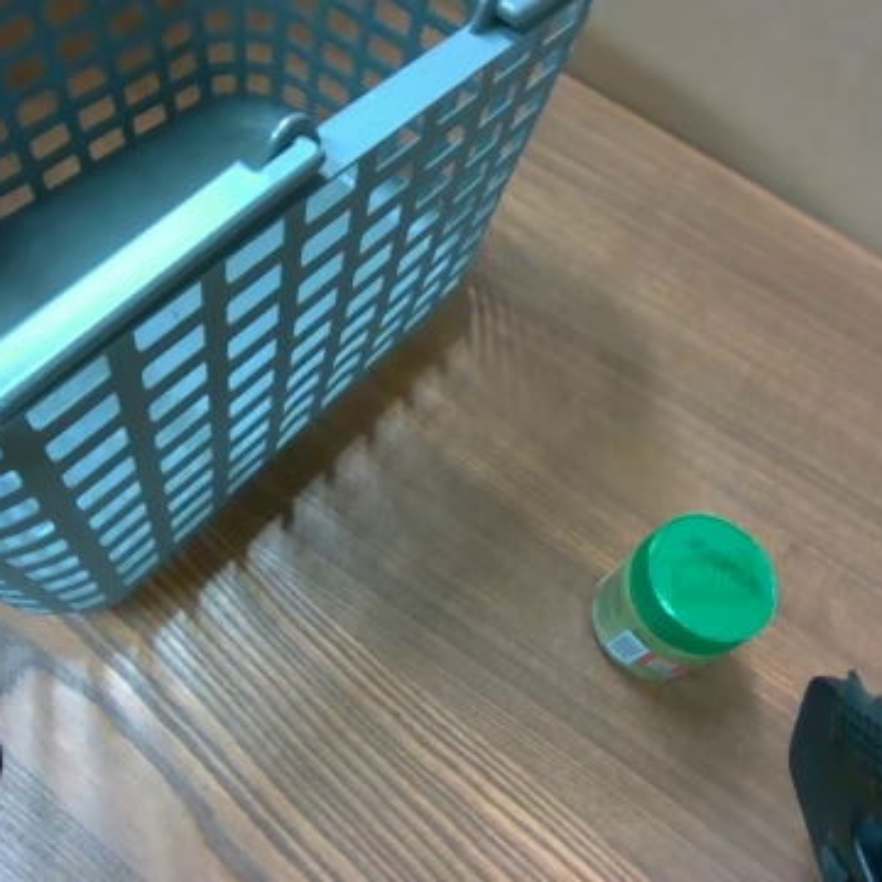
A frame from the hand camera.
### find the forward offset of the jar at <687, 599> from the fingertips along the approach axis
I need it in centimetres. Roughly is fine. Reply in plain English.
Along the tool axis, the jar at <687, 599> sits beyond the tool tip by 23 cm.

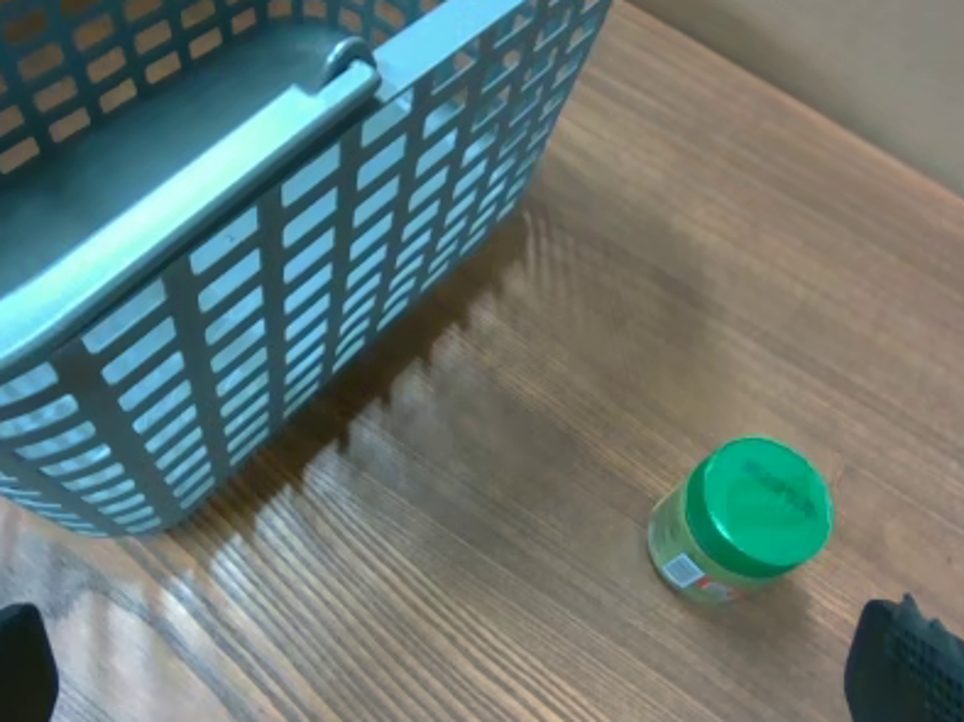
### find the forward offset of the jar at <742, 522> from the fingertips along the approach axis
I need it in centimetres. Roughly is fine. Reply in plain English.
Along the tool axis, the jar at <742, 522> sits beyond the tool tip by 23 cm.

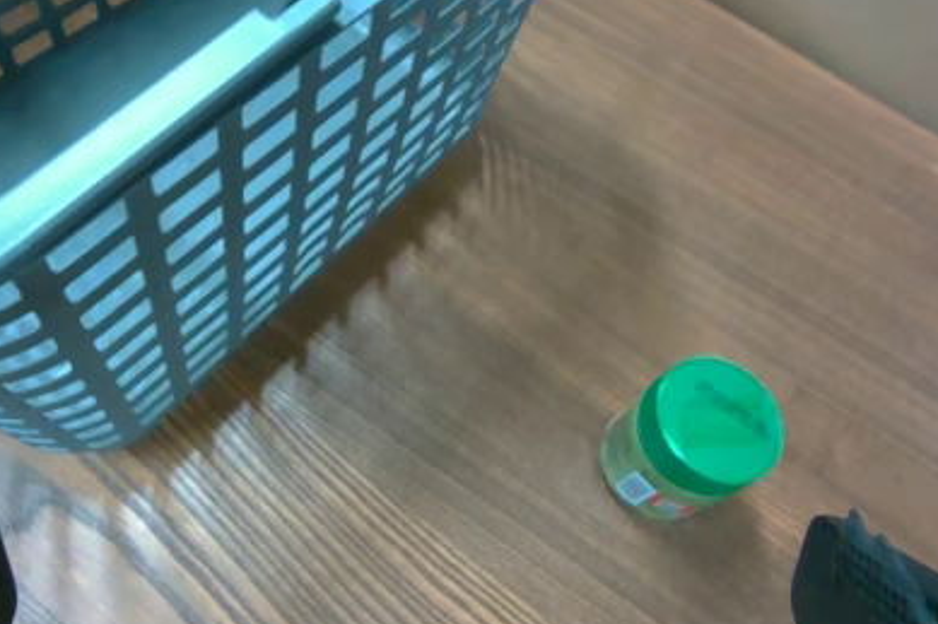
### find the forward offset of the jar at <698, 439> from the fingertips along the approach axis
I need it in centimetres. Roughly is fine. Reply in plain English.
Along the tool axis, the jar at <698, 439> sits beyond the tool tip by 23 cm.

